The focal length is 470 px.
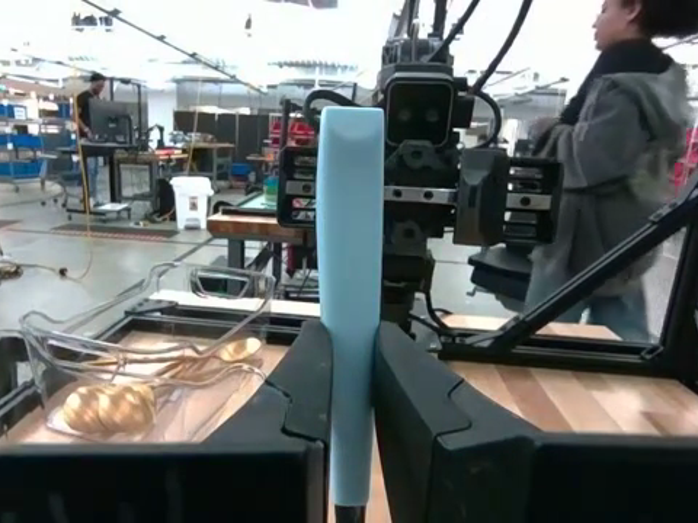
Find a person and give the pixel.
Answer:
(624, 160)

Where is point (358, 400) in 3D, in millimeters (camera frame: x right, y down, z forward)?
(2, 29, 99)

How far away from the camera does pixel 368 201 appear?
9.4 centimetres

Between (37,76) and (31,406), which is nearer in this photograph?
(31,406)

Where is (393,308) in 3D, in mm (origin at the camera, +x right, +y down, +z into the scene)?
(56, 62, 624)

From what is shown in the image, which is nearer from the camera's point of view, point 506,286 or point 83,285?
point 506,286

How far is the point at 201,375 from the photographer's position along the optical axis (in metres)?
0.52

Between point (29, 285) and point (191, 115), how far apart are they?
2628 millimetres

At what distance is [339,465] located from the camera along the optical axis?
3.96 inches

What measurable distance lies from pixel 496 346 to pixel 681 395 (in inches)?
8.49

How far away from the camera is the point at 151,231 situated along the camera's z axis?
16.124ft

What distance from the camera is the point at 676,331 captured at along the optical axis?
0.63 m

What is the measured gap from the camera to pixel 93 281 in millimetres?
3392

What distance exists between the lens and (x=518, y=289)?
7.224 feet

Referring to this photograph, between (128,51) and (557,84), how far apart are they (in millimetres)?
4385

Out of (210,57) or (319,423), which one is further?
(210,57)

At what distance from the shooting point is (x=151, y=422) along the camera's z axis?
437 millimetres

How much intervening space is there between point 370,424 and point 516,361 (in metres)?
0.59
